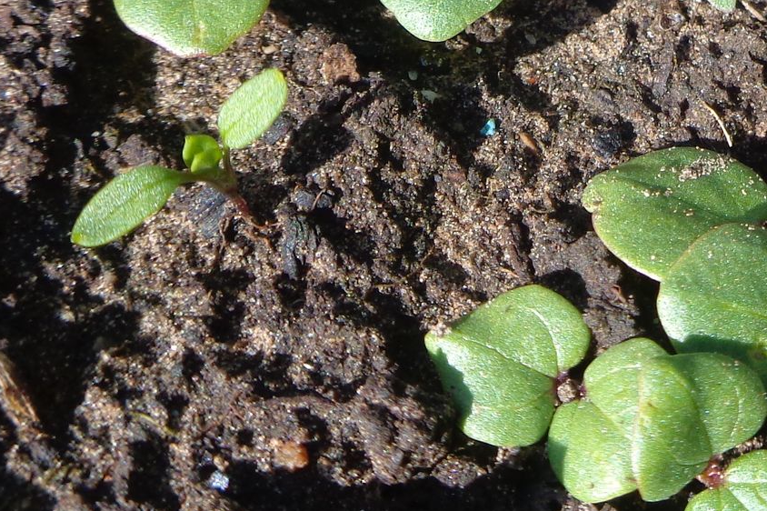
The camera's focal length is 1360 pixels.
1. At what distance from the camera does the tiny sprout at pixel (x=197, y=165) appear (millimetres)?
Around 155 mm
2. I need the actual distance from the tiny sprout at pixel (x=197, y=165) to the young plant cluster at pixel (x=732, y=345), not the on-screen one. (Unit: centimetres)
Around 6.4 cm
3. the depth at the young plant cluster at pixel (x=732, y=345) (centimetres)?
Around 15.5 cm
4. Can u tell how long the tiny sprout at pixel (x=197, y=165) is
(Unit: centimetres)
Around 2.9 cm
